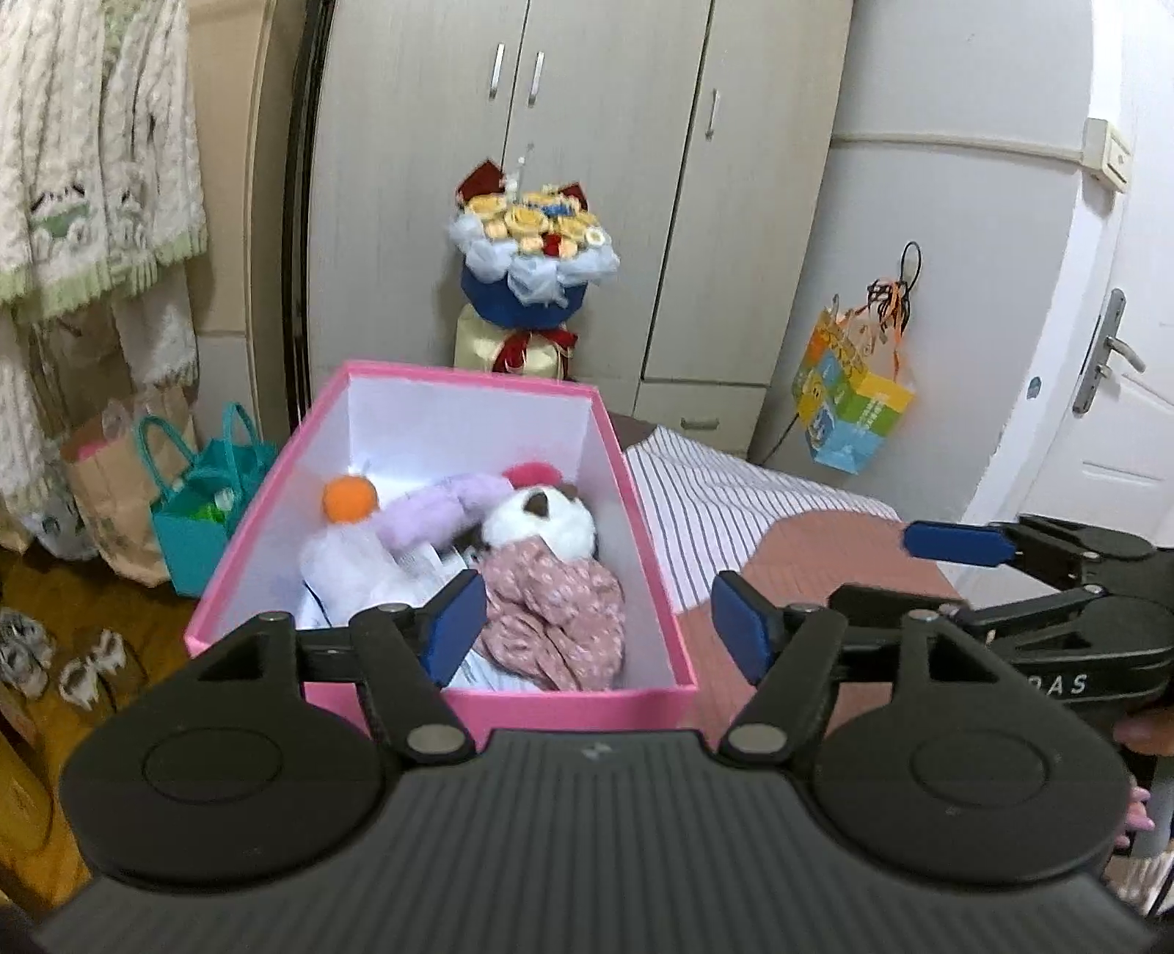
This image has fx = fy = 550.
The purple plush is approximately 3.4 cm in width.
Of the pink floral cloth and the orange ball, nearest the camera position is the pink floral cloth.
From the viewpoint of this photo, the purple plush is 30.5 cm away.
